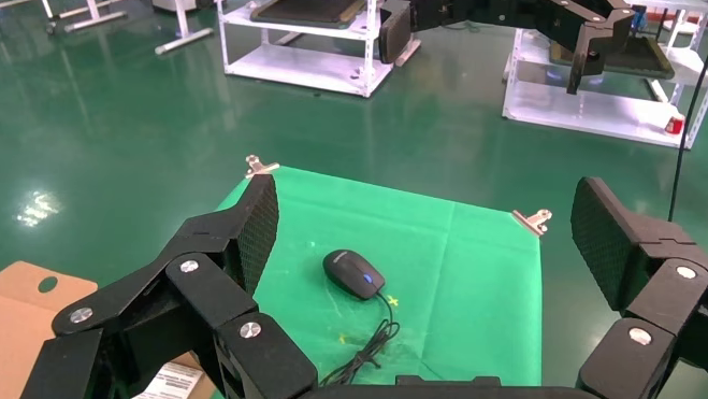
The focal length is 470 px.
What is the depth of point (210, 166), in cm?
179.7
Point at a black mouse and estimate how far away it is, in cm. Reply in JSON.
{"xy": [349, 269], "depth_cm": 60.7}
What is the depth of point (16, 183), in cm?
164.5
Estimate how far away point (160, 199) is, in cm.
161.3
